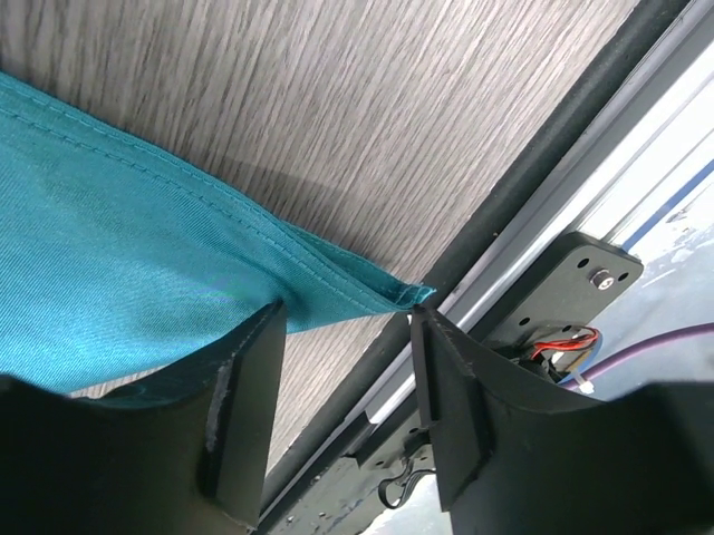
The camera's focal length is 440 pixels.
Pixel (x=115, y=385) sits 0.163 m from the camera.
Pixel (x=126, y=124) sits 0.102 m from the camera.
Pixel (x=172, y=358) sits 0.156 m from the camera.
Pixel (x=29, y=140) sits 0.096 m from the camera.
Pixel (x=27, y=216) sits 0.108 m from the camera.
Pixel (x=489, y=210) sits 0.197 m from the camera.
